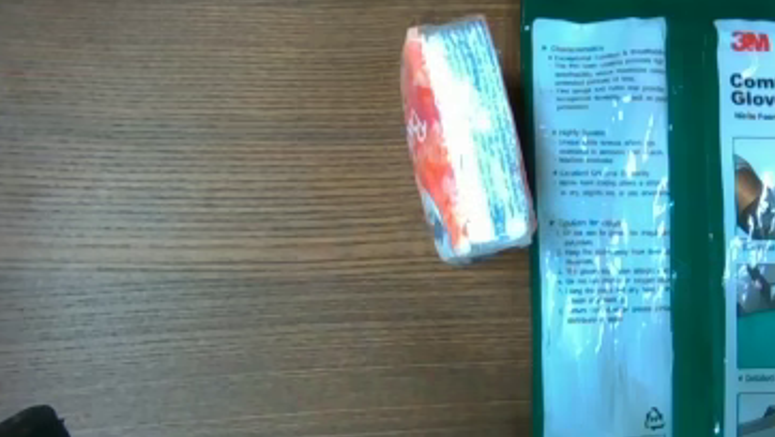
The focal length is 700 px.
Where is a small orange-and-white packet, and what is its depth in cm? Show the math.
Position in the image: (463, 140)
Edge pixels: (438, 24), (487, 256)
Size in the image = sqrt((487 - 438)^2 + (256 - 24)^2) = 237 px
Physical size ≈ 7.3 cm
Distance = focal length * physical size / size in the image = 700 * 7.3 / 237 = 21.6 cm
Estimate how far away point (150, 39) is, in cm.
25.5
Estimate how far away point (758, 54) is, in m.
0.265
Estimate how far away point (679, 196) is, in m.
0.255
